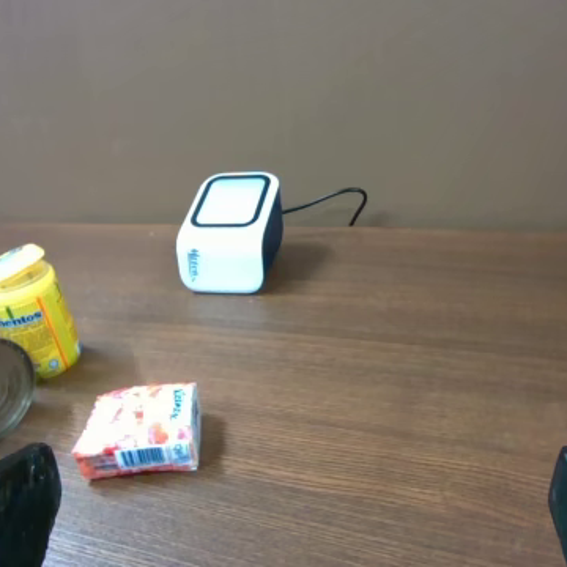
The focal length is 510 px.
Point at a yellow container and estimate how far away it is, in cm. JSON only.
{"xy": [18, 290], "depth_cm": 38.1}
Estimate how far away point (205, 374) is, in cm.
40.6
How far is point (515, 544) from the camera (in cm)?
25.9
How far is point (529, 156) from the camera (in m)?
0.557
